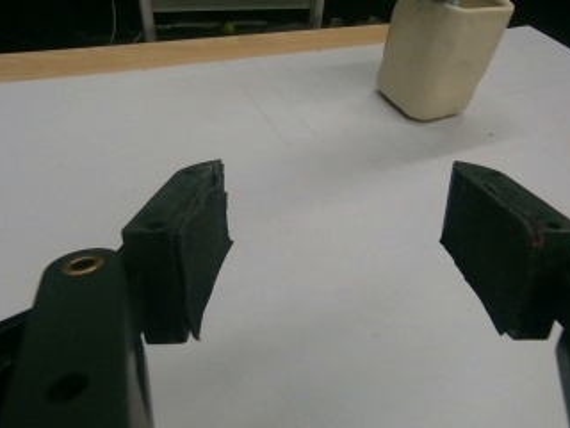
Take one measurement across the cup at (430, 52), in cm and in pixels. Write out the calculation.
Real span ≈ 9.7 cm
Endpoints: (385, 41), (487, 66)
Span in pixels = √((487 − 385)² + (66 − 41)²) = 105 px
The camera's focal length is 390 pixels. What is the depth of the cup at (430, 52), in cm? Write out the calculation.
Depth = focal length × real span / span in pixels = 390 × 9.7 / 105 = 36.0 cm
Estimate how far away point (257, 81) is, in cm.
39.4
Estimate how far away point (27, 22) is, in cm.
136.5
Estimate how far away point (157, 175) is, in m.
0.28
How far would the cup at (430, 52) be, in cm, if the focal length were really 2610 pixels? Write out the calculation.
Depth = focal length × real span / span in pixels = 2610 × 9.7 / 105 = 241.1 cm
